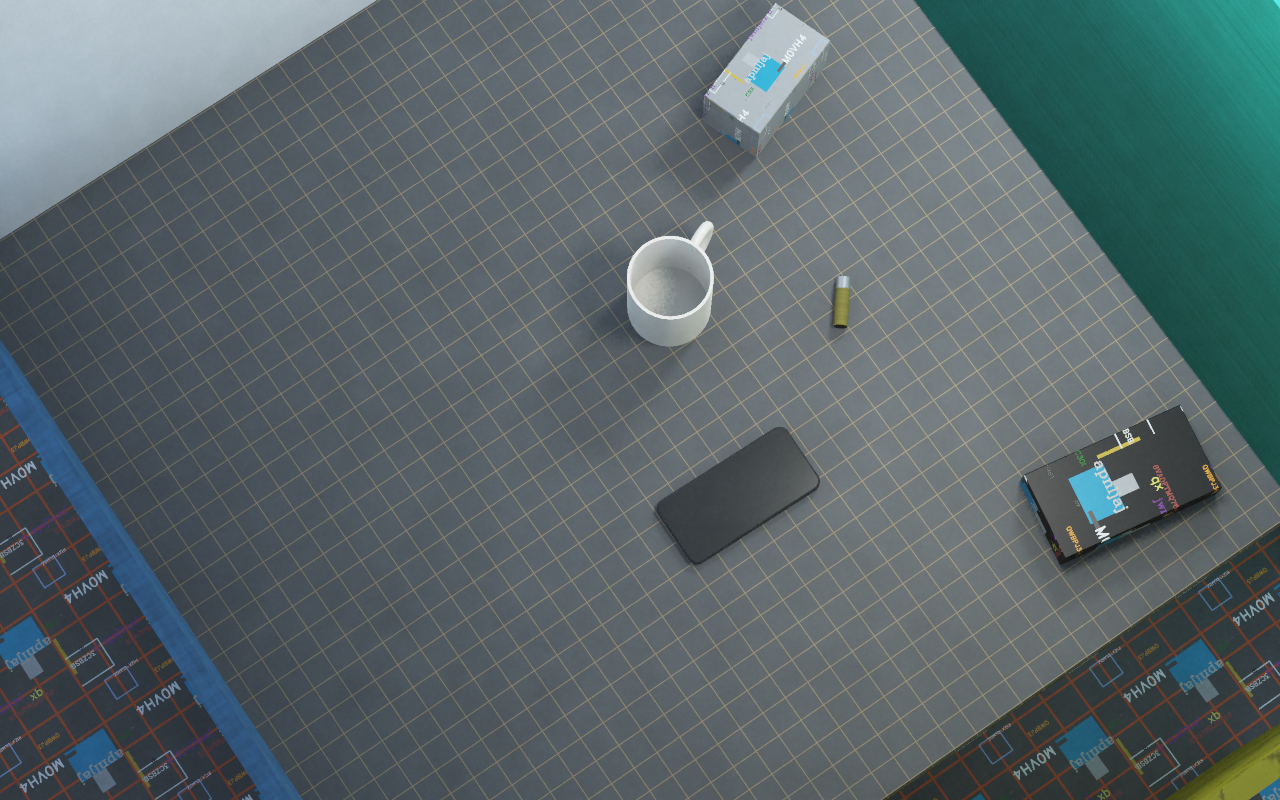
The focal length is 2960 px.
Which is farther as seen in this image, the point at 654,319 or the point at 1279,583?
the point at 1279,583

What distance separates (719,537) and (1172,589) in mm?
437

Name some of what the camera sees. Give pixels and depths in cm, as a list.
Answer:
- battery (842,302): 288.5 cm

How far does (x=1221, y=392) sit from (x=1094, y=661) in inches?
14.66

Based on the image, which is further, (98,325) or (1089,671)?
(1089,671)

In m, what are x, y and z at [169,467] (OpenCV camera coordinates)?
(-0.455, 0.065, 2.859)

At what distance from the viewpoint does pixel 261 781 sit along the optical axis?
2.574 m

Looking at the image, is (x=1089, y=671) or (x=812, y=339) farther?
(x=1089, y=671)

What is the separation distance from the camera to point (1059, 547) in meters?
2.808

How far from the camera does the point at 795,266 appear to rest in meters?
2.908

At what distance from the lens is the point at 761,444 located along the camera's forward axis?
112.49 inches

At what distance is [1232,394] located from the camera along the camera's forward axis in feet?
11.804

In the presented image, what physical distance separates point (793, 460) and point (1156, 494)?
1.140 feet

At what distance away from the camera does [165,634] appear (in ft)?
8.542

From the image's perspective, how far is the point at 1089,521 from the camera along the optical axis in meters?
2.813

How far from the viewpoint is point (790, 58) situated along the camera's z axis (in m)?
2.880

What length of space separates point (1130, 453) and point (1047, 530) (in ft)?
0.356

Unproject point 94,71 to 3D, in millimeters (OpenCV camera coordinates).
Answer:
(-499, -300, 2705)
